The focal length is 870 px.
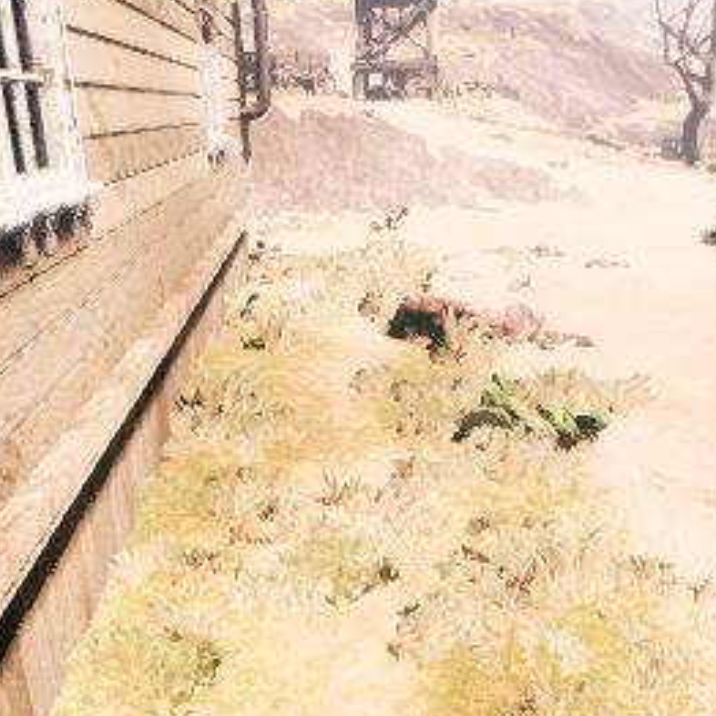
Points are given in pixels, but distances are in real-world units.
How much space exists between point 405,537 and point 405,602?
520mm

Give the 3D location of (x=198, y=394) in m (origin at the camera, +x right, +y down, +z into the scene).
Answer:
(-1.14, 0.31, 6.34)

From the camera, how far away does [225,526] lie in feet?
16.0

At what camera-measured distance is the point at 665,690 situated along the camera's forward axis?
3.17 m

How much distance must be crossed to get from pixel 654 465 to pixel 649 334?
11.8 feet

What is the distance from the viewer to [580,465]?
558cm

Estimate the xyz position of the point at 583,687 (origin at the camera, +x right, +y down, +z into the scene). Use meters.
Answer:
(0.90, 1.32, 3.30)

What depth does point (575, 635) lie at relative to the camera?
3664mm

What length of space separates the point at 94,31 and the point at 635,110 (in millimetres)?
45697

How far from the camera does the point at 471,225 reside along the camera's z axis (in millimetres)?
17429

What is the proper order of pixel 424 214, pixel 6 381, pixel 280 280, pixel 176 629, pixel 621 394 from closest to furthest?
pixel 6 381 < pixel 176 629 < pixel 621 394 < pixel 280 280 < pixel 424 214

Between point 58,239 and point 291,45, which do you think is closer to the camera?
point 58,239

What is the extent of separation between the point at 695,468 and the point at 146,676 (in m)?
3.75

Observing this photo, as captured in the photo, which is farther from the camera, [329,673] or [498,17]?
[498,17]

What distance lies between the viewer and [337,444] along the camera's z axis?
19.9 feet

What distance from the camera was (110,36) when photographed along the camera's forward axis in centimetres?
470

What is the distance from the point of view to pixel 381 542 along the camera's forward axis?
4368 millimetres

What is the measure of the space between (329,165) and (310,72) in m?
13.4

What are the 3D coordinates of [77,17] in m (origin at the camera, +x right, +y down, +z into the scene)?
(-1.21, -1.43, 4.10)

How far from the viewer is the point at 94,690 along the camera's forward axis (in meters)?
3.45

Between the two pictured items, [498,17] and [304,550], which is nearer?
[304,550]

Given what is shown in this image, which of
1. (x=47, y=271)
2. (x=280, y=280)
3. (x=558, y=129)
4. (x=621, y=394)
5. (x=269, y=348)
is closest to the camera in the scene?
(x=47, y=271)

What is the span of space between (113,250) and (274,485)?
67.7 inches
